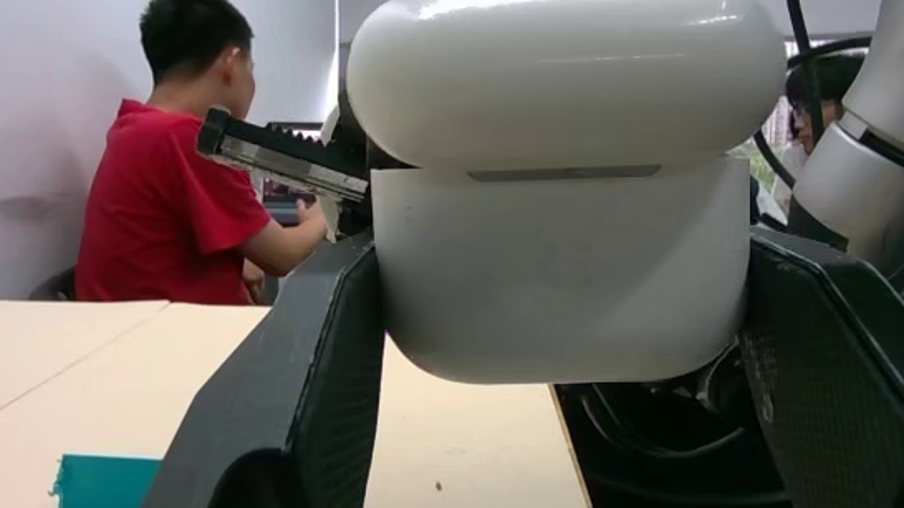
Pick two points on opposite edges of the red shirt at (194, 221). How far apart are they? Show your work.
Physical span ≈ 25.7 cm
Edge pixels: (88, 195), (252, 236)
Span in pixels = √((252 - 88)² + (236 - 195)²) = 169 px
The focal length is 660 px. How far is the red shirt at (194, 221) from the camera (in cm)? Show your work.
Distance from the camera = focal length × physical span / span in pixels = 660 × 25.7 / 169 = 100.4 cm
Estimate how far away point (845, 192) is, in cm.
28.9
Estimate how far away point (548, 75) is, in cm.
7.4
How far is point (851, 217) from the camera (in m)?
0.29
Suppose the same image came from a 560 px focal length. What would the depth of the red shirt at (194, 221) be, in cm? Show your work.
Distance from the camera = focal length × physical span / span in pixels = 560 × 25.7 / 169 = 85.2 cm
